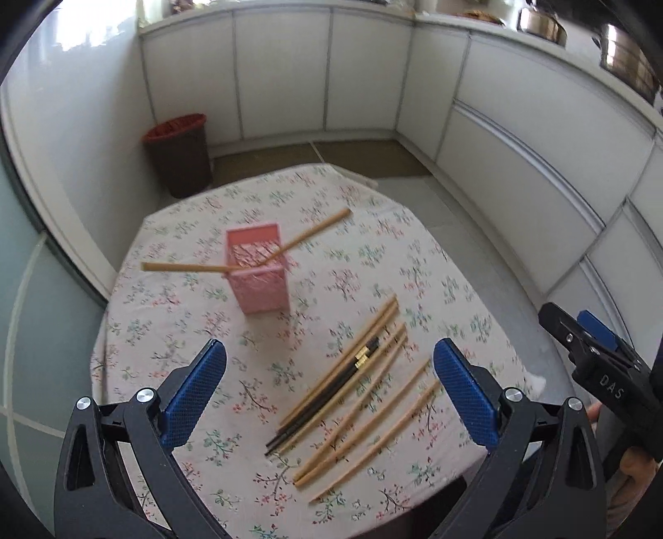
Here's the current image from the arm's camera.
[request] Which object, the floral tablecloth at (x=174, y=324) or the pink perforated holder at (x=261, y=273), has more distance to the camera?
[reply] The floral tablecloth.
[request] In this image, which is closer: pixel (x=398, y=184) or pixel (x=480, y=240)?
[reply] Pixel (x=480, y=240).
[request] How much more distant than pixel (x=492, y=401) is pixel (x=456, y=427)?
[reply] About 0.194 metres.
[request] Tell me whether pixel (x=192, y=88) is closer to the camera than pixel (x=548, y=263). Reply YES or NO.
[reply] NO.
[request] Tell me the distance between the camera and pixel (x=355, y=168).
[reply] About 1.068 metres.
